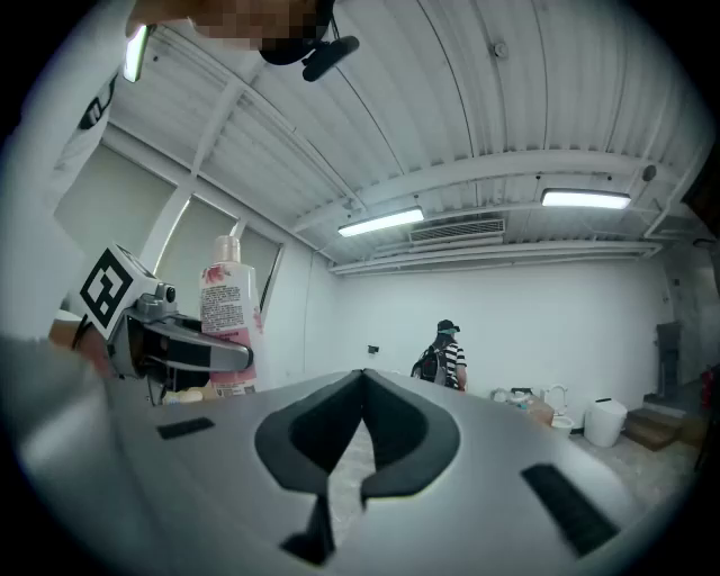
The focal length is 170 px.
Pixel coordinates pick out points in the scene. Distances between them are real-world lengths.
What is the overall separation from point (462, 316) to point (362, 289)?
209.8 cm

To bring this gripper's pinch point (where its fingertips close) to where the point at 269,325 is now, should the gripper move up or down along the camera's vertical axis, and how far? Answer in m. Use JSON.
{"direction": "down", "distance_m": 0.572}

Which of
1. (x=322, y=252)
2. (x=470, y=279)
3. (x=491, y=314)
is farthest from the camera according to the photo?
(x=322, y=252)

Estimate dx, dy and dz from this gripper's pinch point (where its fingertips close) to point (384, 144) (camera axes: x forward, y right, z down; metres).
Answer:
(1.283, 0.221, -1.517)

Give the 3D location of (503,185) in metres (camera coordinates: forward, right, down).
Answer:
(1.425, 1.613, -1.207)

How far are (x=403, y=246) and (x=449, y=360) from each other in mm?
2105

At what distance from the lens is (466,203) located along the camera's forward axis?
185.3 centimetres

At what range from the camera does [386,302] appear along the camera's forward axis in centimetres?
335.3

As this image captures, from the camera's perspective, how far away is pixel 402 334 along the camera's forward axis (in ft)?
9.75

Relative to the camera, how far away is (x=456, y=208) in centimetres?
198.9

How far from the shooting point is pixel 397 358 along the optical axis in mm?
2883

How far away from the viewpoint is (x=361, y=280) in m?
3.84

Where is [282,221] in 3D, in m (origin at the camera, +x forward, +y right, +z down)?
(2.625, -1.368, -1.181)

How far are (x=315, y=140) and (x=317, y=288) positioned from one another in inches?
108.34

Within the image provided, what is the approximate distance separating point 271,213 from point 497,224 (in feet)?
11.04

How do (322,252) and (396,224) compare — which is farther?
(322,252)

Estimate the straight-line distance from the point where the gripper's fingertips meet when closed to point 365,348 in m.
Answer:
3.37

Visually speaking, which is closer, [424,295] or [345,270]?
[424,295]

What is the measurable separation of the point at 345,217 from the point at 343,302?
198.8cm

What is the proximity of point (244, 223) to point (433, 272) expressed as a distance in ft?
11.22

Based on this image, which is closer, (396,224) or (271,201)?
(396,224)

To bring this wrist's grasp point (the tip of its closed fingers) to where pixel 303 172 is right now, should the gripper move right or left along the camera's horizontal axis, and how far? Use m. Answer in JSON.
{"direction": "left", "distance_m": 0.752}

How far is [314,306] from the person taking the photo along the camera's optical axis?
353.3 cm

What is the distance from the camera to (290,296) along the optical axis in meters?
3.09

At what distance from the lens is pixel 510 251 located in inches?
78.45

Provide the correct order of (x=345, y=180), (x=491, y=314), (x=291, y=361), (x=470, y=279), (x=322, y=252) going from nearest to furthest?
(x=345, y=180) → (x=491, y=314) → (x=470, y=279) → (x=291, y=361) → (x=322, y=252)

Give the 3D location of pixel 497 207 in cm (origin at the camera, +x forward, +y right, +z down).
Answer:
(154.5, 156.5, -95.8)
